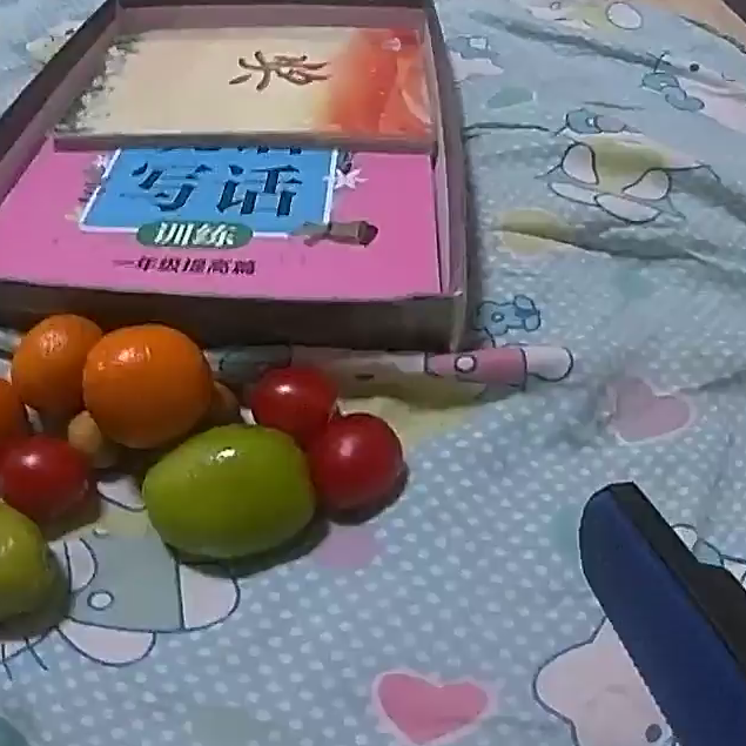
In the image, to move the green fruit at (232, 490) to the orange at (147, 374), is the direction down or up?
Up.
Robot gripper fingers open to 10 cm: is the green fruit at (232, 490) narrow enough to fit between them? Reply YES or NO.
YES.
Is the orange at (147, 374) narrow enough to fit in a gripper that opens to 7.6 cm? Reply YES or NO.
YES.
